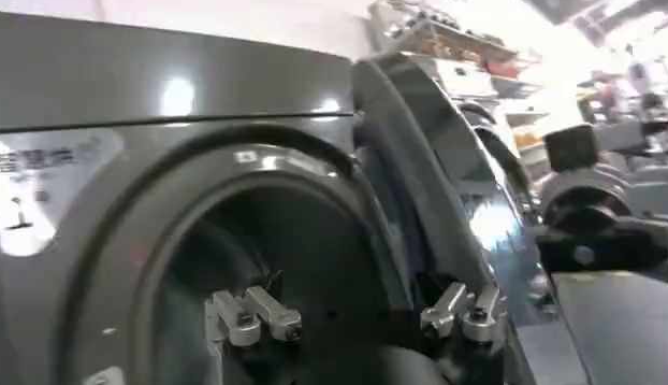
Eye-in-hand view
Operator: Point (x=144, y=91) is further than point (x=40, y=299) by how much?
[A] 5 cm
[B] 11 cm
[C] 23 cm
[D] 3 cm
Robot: B
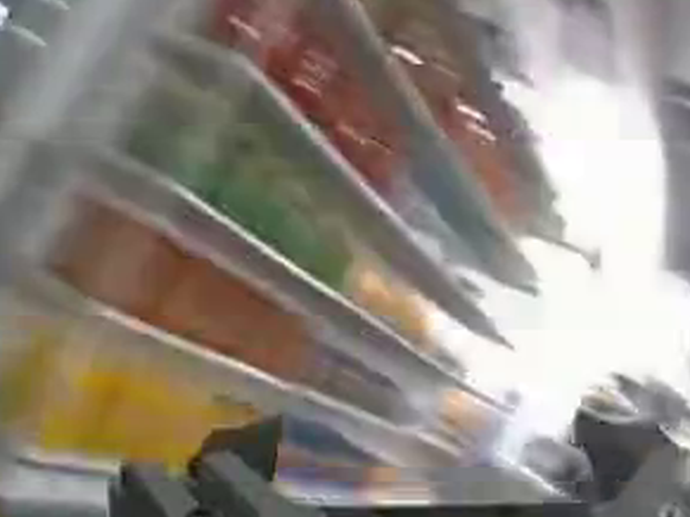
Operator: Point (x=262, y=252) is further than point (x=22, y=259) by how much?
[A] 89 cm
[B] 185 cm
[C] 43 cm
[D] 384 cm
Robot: C
